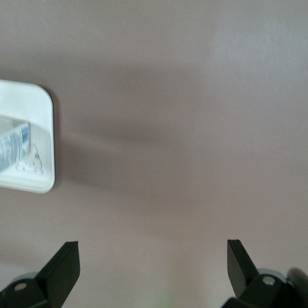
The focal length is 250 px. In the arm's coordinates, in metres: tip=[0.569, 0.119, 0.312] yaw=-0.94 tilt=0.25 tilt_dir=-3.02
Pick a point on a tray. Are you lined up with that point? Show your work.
Tray: at (39, 126)
Where the gripper would land: (183, 128)
Error right in the picture ≈ -0.276 m
Error up in the picture ≈ 0.002 m
Picture right, in the arm's axes = (cos(yaw), sin(yaw)) = (cos(-0.94), sin(-0.94)) = (0.590, -0.808)
Picture up, in the arm's axes = (-sin(yaw), cos(yaw)) = (0.808, 0.590)
Move = error right × picture right + error up × picture up = -0.276 × (0.590, -0.808) + 0.002 × (0.808, 0.590) = (-0.161, 0.224) m
New position = tip + move = (0.569, 0.119) + (-0.161, 0.224) = (0.408, 0.343) m
Distance to move = √((-0.161)² + 0.224²) = 0.276 m
Lined up (within 0.02 m)? 0.276 ≥ 0.02, so no
